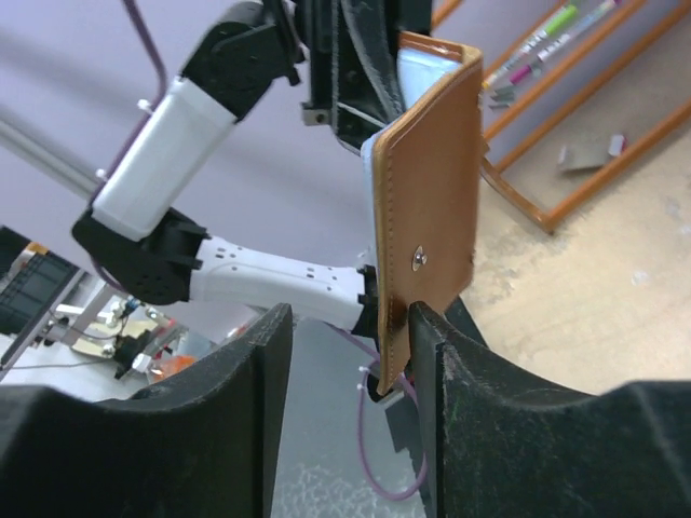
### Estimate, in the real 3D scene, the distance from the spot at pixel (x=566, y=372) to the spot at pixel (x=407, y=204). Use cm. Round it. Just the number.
40

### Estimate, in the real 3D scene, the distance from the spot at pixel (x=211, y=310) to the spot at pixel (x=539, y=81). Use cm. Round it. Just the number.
90

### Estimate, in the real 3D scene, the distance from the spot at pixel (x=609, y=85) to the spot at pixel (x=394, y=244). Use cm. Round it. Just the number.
67

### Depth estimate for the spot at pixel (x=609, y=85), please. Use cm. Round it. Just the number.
63

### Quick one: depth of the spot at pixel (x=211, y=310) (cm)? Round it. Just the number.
110

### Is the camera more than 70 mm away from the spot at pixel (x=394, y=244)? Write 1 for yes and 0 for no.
1

